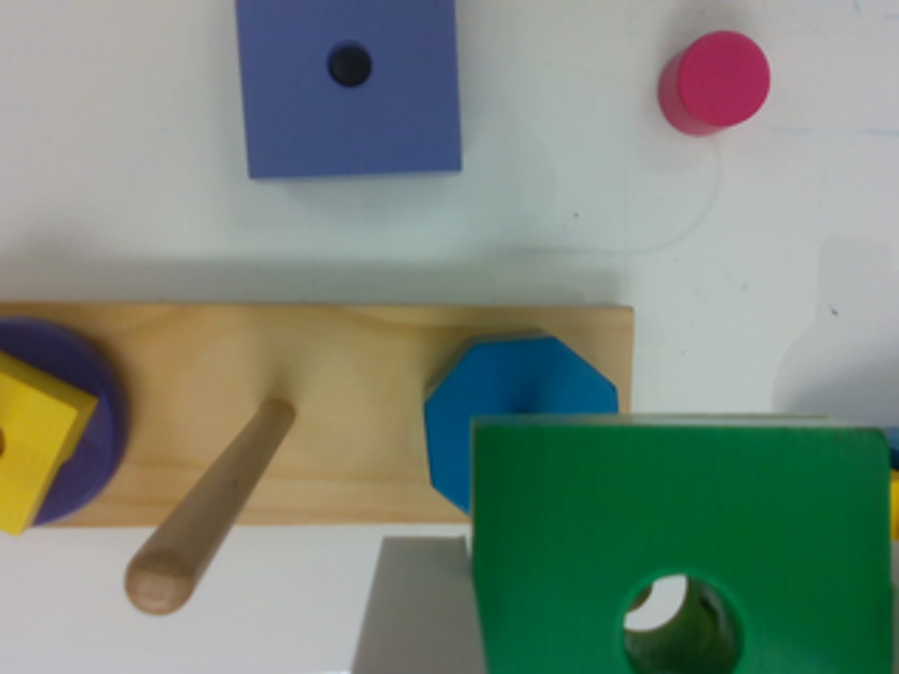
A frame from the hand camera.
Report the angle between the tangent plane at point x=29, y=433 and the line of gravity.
87 degrees

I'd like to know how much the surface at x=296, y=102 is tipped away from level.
1 degree

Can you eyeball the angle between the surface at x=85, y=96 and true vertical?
90 degrees

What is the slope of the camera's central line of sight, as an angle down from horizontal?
83 degrees

